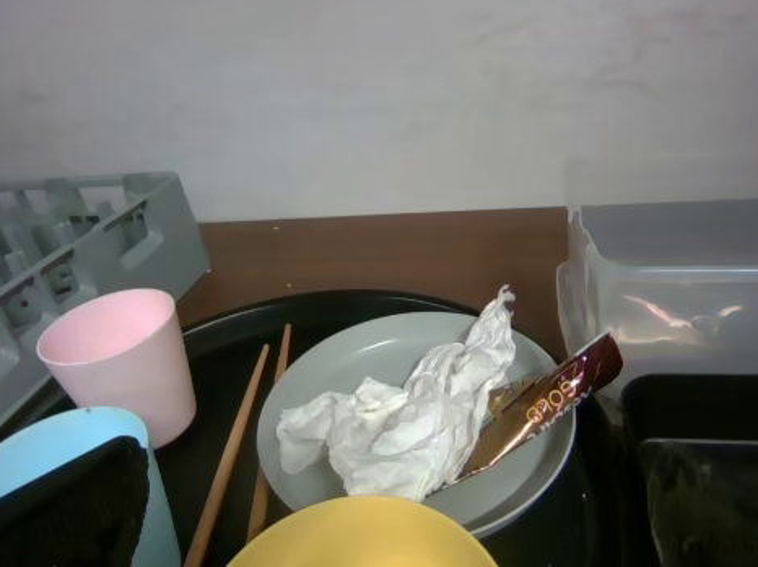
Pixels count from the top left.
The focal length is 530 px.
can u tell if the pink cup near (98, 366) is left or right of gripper left
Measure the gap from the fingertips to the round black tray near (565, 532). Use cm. 20.2
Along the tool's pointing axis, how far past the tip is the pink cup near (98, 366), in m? 0.162
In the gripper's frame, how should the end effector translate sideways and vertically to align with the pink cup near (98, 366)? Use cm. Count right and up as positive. -16.0, -9.1
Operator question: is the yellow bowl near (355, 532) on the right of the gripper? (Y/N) N.
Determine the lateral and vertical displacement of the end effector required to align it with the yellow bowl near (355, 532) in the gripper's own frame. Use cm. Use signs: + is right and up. -1.7, -11.5
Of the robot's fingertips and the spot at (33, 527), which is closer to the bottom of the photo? The spot at (33, 527).
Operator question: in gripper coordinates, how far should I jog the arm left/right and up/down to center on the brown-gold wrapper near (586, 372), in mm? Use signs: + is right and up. 98, -89
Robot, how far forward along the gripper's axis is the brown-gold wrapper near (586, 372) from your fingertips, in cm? 15.6
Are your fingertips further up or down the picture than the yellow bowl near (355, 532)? Up.
